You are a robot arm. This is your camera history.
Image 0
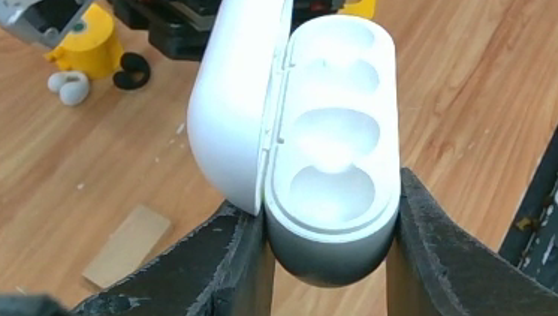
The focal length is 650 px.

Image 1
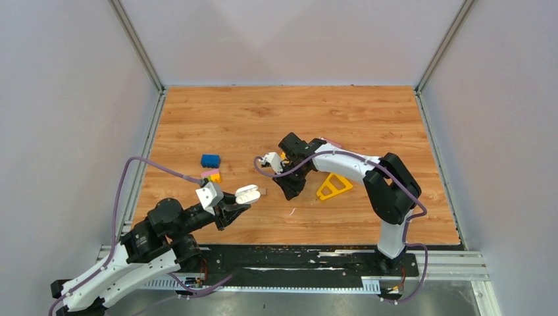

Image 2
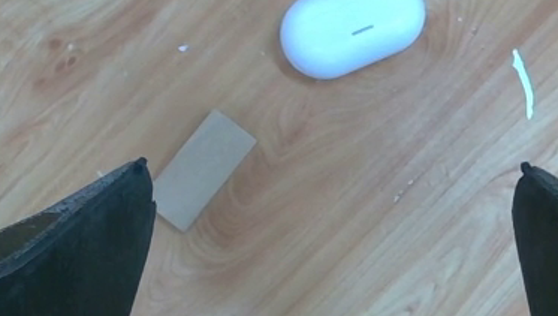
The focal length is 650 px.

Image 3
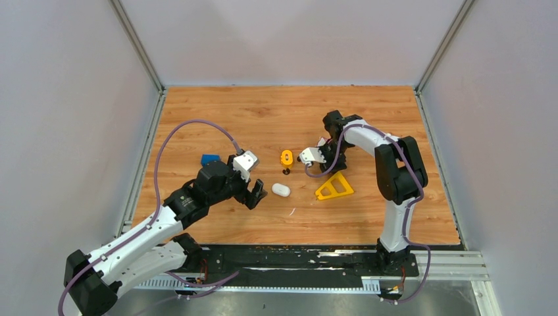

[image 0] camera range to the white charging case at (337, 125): 0.118 meters
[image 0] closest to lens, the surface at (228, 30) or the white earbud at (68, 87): the surface at (228, 30)
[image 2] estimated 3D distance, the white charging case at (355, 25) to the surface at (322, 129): 0.050 meters
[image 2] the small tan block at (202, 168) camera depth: 0.284 meters
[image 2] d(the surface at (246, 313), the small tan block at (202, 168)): 0.066 meters
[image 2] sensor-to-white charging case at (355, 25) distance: 0.277 meters
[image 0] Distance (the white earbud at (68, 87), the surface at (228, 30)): 0.339 meters
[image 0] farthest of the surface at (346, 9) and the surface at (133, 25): the surface at (346, 9)
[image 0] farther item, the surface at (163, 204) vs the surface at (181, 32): the surface at (163, 204)
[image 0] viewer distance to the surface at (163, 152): 0.419 meters
